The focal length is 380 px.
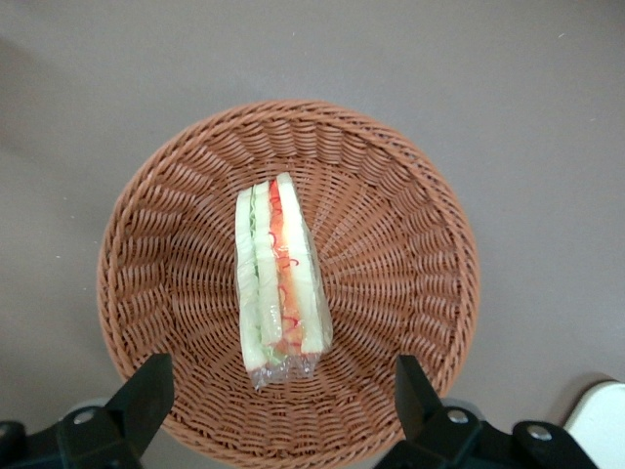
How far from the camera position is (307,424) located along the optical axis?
0.326 meters

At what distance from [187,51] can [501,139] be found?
285 mm

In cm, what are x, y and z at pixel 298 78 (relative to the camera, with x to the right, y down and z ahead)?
(-1.5, -13.9, 32.7)

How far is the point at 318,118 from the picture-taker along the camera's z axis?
0.901 feet

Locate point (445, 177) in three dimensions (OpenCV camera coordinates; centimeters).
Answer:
(11.7, -5.6, 33.9)

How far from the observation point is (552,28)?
1.080 ft

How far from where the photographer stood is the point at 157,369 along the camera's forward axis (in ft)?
0.443

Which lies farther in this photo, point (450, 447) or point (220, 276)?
point (220, 276)

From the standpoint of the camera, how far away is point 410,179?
11.39 inches

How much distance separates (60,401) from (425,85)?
43.9 cm

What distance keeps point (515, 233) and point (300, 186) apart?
0.202m

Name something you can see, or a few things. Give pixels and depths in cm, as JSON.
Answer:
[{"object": "sandwich", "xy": [277, 278], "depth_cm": 23.5}]

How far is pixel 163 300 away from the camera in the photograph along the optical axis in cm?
32.8

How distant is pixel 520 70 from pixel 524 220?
0.132 meters

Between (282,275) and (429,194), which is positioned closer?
(282,275)

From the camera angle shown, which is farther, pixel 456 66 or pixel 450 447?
pixel 456 66

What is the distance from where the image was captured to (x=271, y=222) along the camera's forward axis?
257 mm

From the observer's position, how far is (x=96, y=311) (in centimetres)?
34.2
